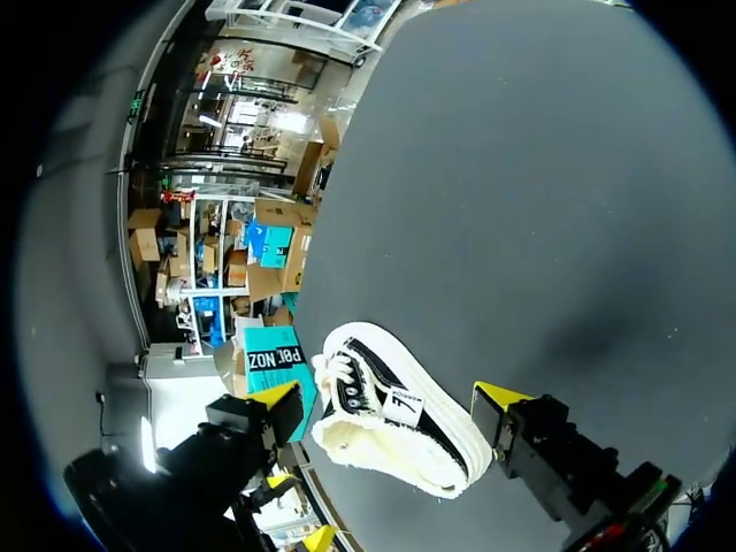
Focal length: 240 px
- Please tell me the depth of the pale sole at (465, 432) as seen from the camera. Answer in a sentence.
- The z-distance from the camera to the pale sole at (465, 432) is 180 mm.
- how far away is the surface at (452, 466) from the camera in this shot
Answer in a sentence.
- From where the picture was taken, the surface at (452, 466) is about 157 mm away.
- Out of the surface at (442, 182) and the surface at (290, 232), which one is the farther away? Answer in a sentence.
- Checking the surface at (442, 182) against the surface at (290, 232), the farther from the camera turns out to be the surface at (290, 232).
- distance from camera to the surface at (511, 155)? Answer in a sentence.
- In this image, the depth of the surface at (511, 155) is roughly 159 mm.
